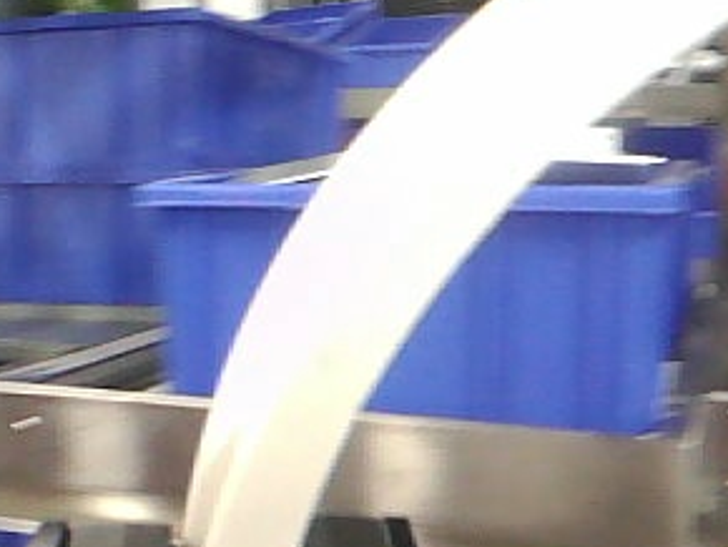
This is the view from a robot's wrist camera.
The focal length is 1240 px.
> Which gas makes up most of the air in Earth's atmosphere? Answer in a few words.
Nitrogen gas
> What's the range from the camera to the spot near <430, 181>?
Around 9.3 cm.
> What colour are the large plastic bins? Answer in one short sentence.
The bins are blue.
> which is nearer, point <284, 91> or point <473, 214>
Looks like point <473, 214>.
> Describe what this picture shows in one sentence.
A wide, curved white band crosses in front of several blue plastic bins, with a shiny metal surface below them.
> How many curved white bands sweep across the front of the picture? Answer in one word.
One
